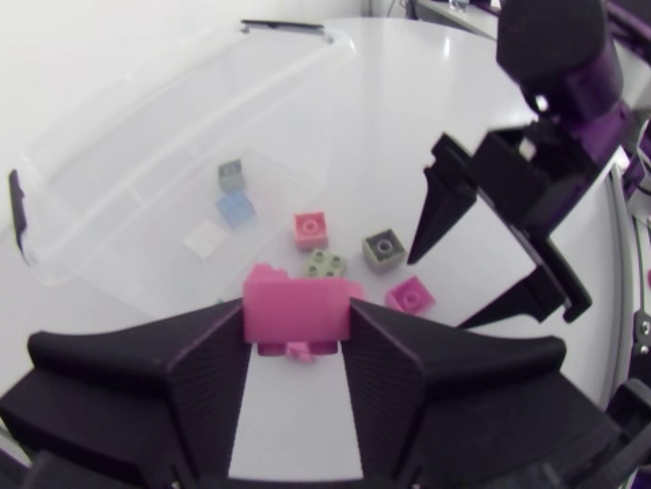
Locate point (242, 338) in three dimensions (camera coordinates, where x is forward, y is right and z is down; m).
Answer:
(0.088, -0.025, 0.029)

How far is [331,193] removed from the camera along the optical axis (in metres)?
0.350

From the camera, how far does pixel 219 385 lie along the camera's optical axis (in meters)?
0.065

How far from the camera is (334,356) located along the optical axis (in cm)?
25.0

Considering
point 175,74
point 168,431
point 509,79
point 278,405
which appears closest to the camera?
point 168,431

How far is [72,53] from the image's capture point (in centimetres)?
32.9

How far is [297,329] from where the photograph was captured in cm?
9.3

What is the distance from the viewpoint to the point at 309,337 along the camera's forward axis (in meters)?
0.093

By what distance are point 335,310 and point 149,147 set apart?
29.7 centimetres

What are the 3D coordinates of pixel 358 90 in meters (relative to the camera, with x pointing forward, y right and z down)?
(0.480, 0.062, -0.262)

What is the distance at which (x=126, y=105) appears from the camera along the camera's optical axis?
0.237 metres

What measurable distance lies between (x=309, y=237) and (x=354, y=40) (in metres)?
0.596

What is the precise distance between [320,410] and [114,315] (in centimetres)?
23.2

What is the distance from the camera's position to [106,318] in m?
0.266

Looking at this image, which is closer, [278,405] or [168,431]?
[168,431]

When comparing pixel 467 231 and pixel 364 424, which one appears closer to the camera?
pixel 364 424

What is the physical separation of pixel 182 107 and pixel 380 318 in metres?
0.325
